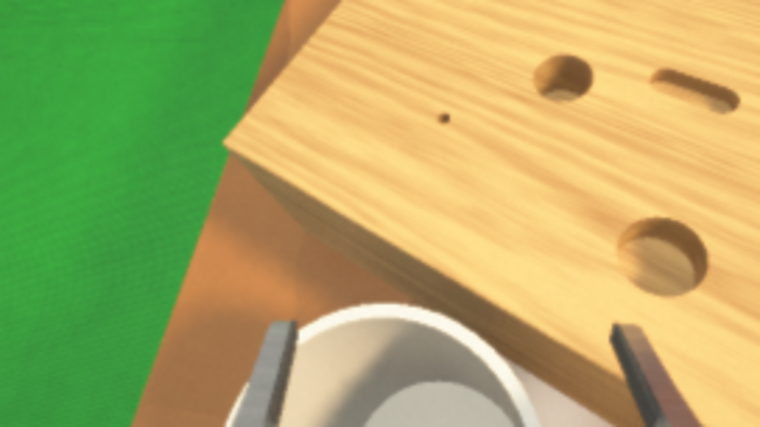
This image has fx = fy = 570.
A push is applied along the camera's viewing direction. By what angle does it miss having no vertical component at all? ~62 degrees
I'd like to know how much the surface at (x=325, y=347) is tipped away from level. ~89 degrees
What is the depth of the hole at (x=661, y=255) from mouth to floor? ~1.4 cm
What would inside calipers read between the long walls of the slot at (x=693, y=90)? ~0.9 cm
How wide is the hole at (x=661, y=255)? ~2.0 cm
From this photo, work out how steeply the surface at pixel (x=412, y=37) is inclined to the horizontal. ~0 degrees
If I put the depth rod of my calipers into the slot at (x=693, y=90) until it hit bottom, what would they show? ~0.6 cm
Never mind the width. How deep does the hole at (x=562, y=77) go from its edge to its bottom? ~1.8 cm
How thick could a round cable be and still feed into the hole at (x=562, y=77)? ~1.7 cm
